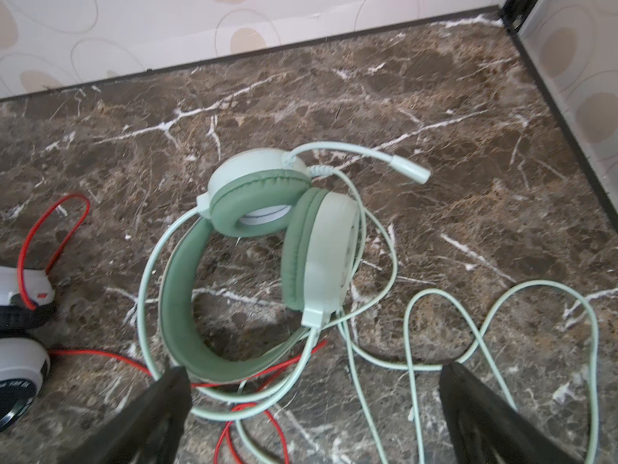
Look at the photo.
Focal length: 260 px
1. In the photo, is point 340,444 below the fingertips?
Yes
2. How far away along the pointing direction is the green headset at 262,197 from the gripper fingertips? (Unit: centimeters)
14.1 cm
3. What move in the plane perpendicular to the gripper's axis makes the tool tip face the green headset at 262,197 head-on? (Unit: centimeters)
Left by 4.3 cm, up by 1.2 cm
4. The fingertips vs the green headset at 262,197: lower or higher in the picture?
Lower
